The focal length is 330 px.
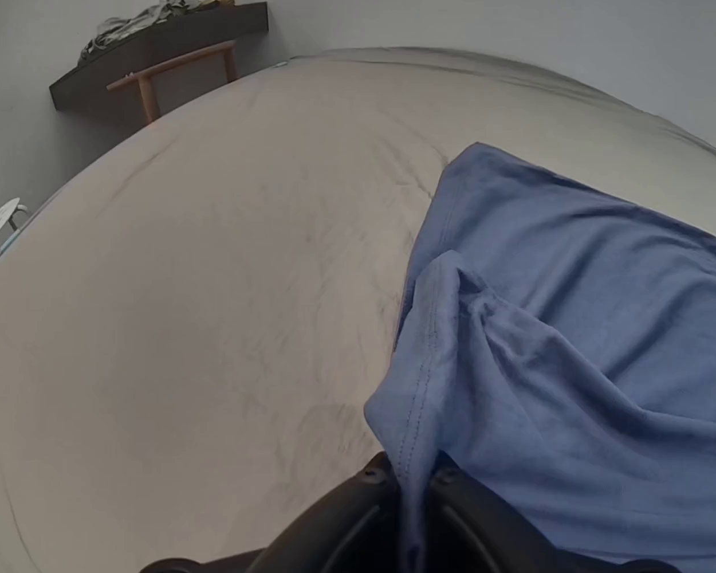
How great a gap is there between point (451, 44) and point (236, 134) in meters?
0.93

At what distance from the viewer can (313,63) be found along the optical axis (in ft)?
2.75

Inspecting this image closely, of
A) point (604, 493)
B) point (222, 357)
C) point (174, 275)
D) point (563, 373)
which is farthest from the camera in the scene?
point (174, 275)

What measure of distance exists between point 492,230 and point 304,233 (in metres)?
0.14

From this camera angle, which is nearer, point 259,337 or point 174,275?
point 259,337

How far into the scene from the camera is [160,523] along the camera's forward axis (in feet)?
0.38

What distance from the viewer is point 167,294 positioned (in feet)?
0.72

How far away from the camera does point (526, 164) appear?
292mm

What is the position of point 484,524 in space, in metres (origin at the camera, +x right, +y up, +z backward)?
(0.027, -0.055, -0.057)

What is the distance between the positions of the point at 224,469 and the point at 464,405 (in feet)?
0.39

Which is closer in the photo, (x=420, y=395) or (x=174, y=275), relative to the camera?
(x=420, y=395)

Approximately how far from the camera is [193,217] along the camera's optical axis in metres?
0.28

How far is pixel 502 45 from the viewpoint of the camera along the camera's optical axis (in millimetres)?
844

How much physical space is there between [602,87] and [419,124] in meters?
0.95

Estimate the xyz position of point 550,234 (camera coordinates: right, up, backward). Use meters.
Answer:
(0.149, 0.044, -0.222)

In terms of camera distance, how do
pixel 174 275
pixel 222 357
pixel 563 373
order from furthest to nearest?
1. pixel 174 275
2. pixel 222 357
3. pixel 563 373

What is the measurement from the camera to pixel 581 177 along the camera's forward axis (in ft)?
1.04

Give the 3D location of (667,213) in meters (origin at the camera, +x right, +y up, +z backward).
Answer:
(0.379, 0.104, -0.274)

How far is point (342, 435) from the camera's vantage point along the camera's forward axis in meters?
0.14

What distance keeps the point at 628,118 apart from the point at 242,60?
4.958 feet

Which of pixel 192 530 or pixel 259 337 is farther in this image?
pixel 259 337

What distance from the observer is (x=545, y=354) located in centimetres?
14.2
